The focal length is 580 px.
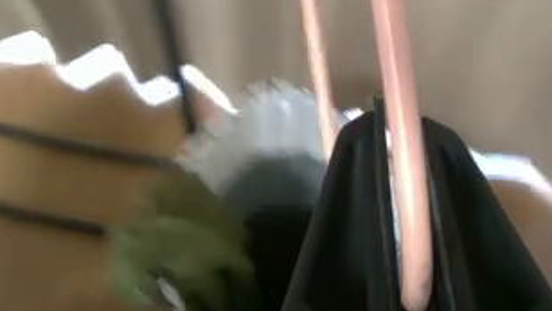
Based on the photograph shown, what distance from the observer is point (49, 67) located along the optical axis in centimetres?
126.8

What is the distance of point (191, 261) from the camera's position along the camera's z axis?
65.8 cm

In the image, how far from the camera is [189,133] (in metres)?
1.189

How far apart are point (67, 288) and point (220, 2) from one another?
0.572 meters

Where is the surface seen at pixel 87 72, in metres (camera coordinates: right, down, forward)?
(-0.380, -0.169, 1.262)

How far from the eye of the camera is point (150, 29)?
1.175 meters

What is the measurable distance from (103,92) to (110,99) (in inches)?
0.88

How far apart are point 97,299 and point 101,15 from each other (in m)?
0.529

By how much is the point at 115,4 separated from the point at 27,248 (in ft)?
1.551

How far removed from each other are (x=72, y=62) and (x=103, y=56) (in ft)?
0.196

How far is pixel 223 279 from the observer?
69.9 centimetres

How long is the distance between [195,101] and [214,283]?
60.9 cm

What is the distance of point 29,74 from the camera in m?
1.261

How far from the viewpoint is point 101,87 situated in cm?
124.8

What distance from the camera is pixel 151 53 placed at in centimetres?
123.6

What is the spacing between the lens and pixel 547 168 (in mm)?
1126

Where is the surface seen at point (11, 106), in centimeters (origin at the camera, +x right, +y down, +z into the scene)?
(-51.4, -9.6, 123.1)

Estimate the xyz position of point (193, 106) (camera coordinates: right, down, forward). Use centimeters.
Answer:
(-16.2, -9.8, 122.2)
